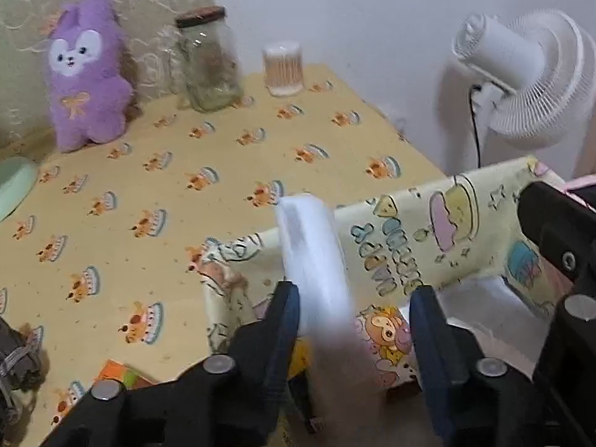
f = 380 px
Which way does the white floor fan slide in the picture if it's pulled away from the purple plush rabbit, left or right? -> Right
Would tapping the purple plush rabbit from the right move it closer to the middle of the image? -> No
If the goal is to get the white floor fan nearer the photo's vertical midline, should I tap its right or left side? -> Right
